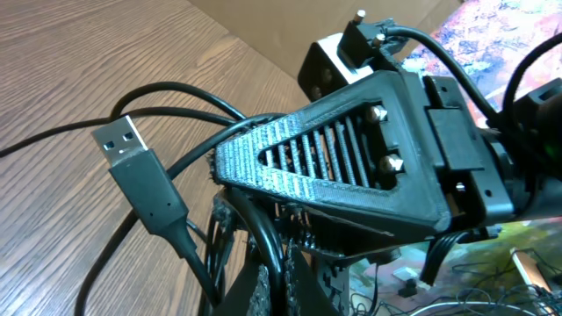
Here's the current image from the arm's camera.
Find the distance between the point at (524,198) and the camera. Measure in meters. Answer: About 0.141 meters
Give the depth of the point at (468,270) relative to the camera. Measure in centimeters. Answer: About 130.5 centimeters
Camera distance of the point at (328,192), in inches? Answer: About 3.8 inches
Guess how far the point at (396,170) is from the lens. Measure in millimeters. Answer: About 100 millimeters
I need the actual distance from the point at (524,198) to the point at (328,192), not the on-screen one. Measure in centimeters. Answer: About 11.5 centimeters
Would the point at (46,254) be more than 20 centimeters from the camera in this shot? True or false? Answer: True
